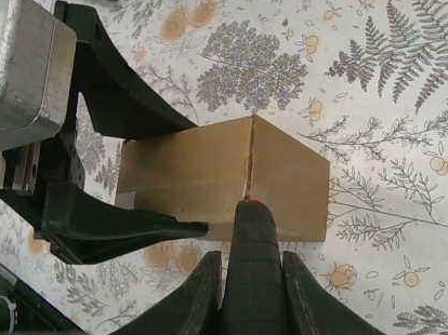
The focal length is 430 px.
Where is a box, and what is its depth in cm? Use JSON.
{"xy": [190, 175], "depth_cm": 25.3}
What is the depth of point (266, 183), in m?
0.24
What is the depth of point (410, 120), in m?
0.29
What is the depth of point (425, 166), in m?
0.28
